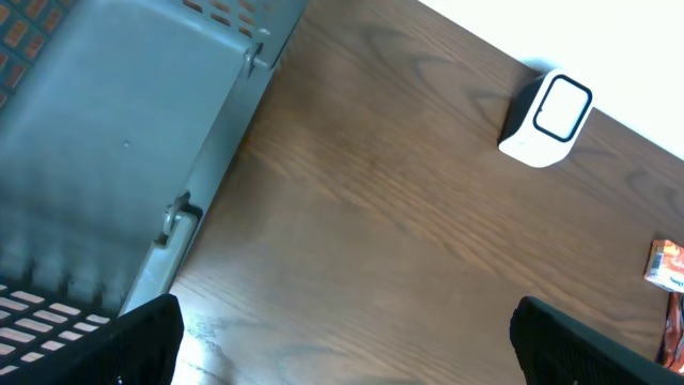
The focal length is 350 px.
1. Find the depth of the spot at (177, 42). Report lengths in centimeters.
About 46.9 centimeters.
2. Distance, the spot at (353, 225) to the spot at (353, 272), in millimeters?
Somewhere around 66 millimeters.
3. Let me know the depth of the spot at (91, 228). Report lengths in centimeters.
Maybe 41.7 centimeters.
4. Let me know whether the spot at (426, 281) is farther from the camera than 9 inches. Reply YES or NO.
YES
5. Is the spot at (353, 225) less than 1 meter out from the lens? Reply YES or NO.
YES
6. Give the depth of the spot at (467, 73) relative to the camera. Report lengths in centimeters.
Its depth is about 57.4 centimeters.
